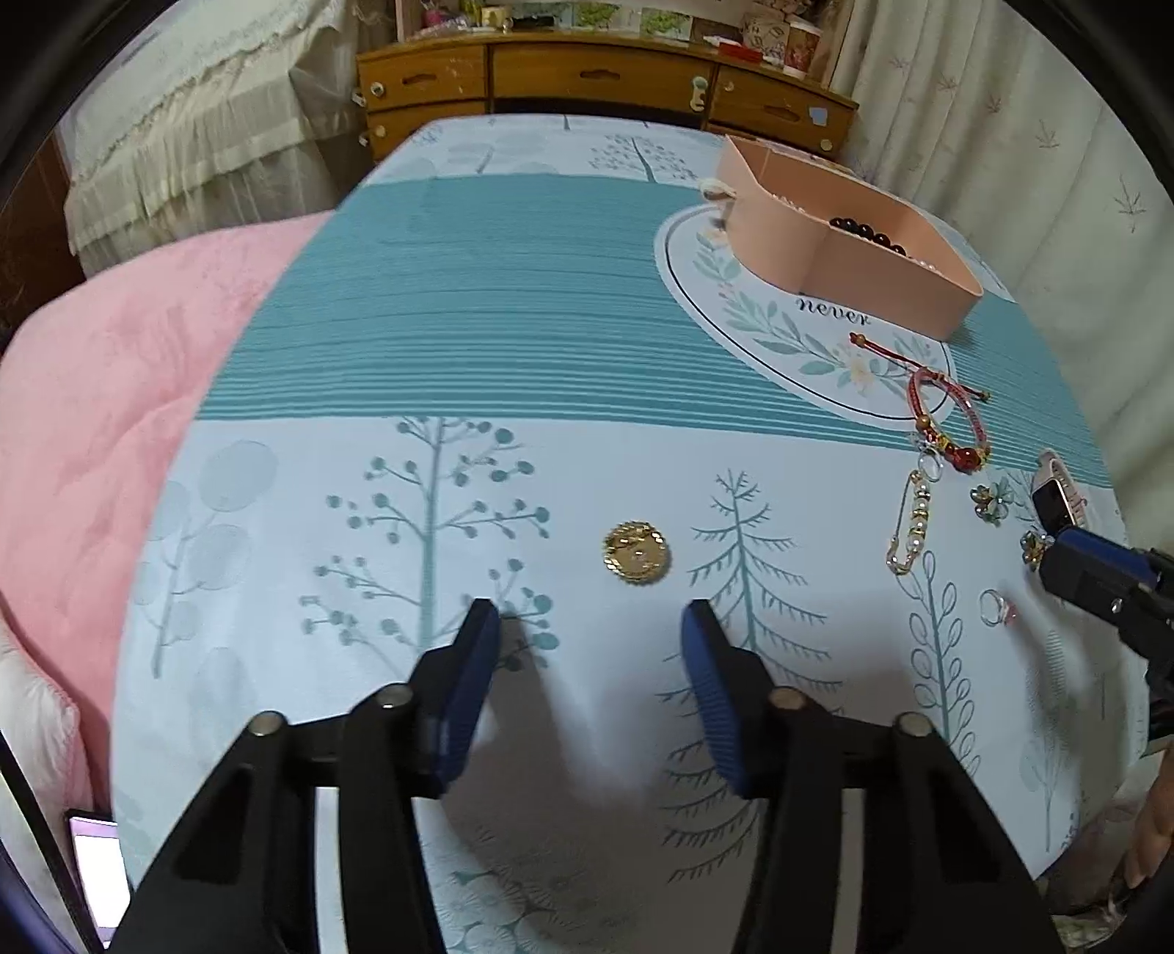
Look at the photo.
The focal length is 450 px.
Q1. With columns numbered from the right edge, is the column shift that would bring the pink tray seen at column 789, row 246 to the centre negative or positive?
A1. Positive.

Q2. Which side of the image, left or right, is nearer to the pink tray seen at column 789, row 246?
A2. Right.

